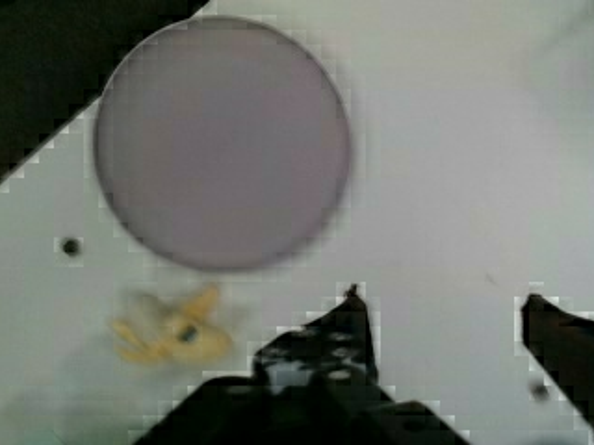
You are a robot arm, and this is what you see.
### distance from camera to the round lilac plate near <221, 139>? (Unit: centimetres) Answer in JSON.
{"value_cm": 52.4}

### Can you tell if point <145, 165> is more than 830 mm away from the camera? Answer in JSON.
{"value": false}

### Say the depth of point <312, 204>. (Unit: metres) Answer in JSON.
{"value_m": 0.530}

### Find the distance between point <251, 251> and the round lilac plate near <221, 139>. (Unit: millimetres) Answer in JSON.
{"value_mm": 105}

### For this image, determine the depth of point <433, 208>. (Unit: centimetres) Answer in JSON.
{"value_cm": 53.0}

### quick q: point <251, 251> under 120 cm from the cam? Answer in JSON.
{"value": true}

